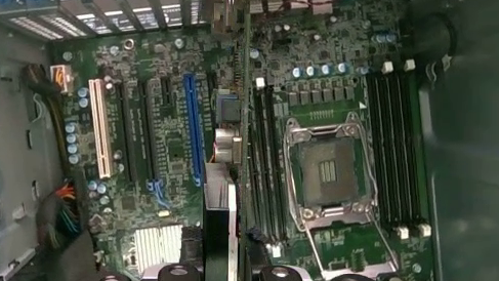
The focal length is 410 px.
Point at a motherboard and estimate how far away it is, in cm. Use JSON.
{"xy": [332, 201], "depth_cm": 36.3}
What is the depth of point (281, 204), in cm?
36.2
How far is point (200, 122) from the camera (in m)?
0.36
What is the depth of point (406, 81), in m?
0.36
